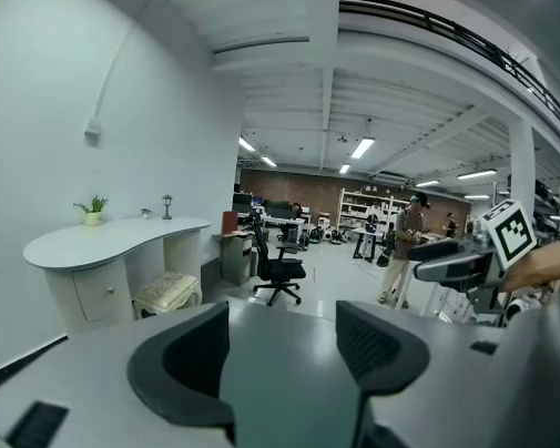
Q1. How far into the scene is the stool at pixel 166,292, counting from the camera? (Unit: centimetres) Roughly is fine. Leave out the unit.
A1. 85

Q2. What is the distance between the camera and pixel 355,186? (Unit: centimetres) Roughly is fine. Leave out the unit.
A2. 509

Q3. Compute the depth of pixel 363,254 in camera coordinates. (Unit: centimetres) Roughly is fine. Leave out the unit.
A3. 431

Q4. Please tell me the depth of pixel 161,228 as seen from the camera. (Unit: centimetres) Roughly is fine. Leave out the unit.
A4. 91

Q5. Estimate how far from the lens pixel 315,296 is. (Unit: centimetres) Roughly is fine. Leave out the unit.
A5. 230

